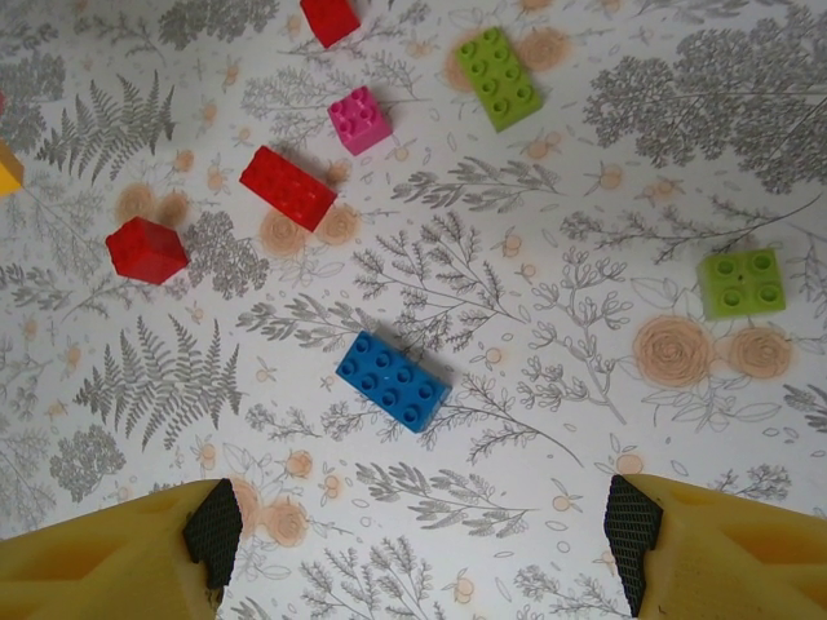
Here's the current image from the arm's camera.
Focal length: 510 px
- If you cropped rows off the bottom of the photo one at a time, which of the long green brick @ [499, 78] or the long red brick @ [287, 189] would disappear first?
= the long red brick
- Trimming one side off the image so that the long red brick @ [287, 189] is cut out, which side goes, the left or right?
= left
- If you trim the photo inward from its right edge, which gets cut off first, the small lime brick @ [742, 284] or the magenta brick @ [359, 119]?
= the small lime brick
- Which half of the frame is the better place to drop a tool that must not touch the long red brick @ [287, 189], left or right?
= right
